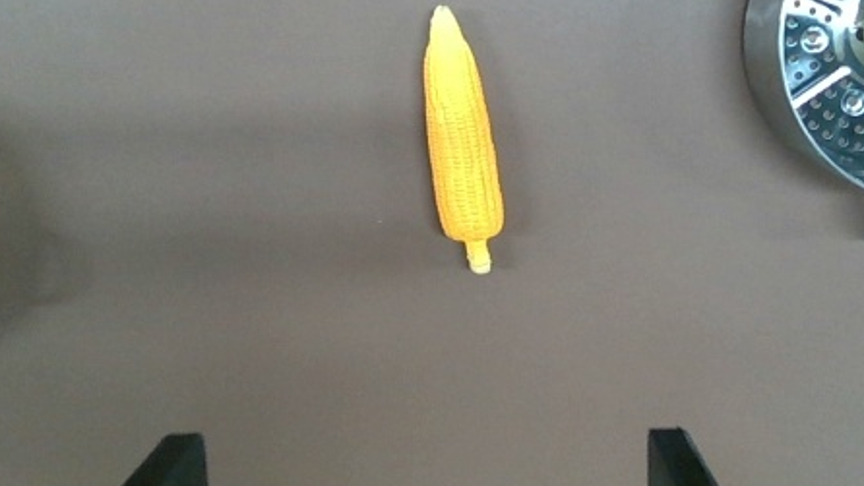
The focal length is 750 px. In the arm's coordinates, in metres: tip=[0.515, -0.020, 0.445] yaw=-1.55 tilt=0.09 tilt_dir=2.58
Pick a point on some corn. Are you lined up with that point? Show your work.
Corn: at (463, 175)
Spot straight below the gripper: (487, 143)
Gap right in the image ≈ -0.016 m
Gap up in the image ≈ -0.023 m
Image right, in the arm's axes = (cos(yaw), sin(yaw)) = (cos(-1.55), sin(-1.55)) = (0.021, -1.000)
Image up, in the arm's axes = (-sin(yaw), cos(yaw)) = (1.000, 0.021)
Move = gap right × image right + gap up × image up = -0.016 × (0.021, -1.000) + (-0.023) × (1.000, 0.021) = (-0.023, 0.016) m
Target = tip + move = (0.515, -0.020) + (-0.023, 0.016) = (0.492, -0.004) m
Length of the move = √((-0.023)² + 0.016²) = 0.028 m
Lined up (within 0.02 m)? 0.028 ≥ 0.02, so no
